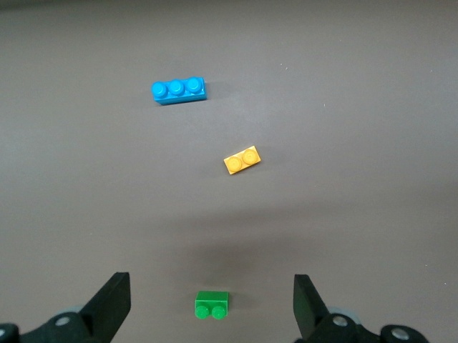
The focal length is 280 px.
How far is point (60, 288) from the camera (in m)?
0.58
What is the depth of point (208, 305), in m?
0.52
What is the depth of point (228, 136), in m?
0.54
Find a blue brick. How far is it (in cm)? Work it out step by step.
Position in the image: (177, 91)
Edge pixels: (152, 94), (205, 87)
Size in pixels = sqrt((205 - 152)^2 + (94 - 87)^2) = 53 px
Actual size ≈ 9.4 cm
Distance from the camera = focal length * actual size / size in pixels = 280 * 9.4 / 53 = 49.7 cm
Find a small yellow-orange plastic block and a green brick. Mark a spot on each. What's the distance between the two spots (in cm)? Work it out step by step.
Small yellow-orange plastic block: at (247, 157), depth ≈ 50.4 cm
Green brick: at (212, 303), depth ≈ 52.7 cm
Gap in the image plane ≈ 28.4 cm
Depth gap = 52.7 - 50.4 = 2.3 cm
Total distance = sqrt(gap in the image plane^2 + depth gap^2) = sqrt(28.4^2 + 2.3^2) = 28.5 cm
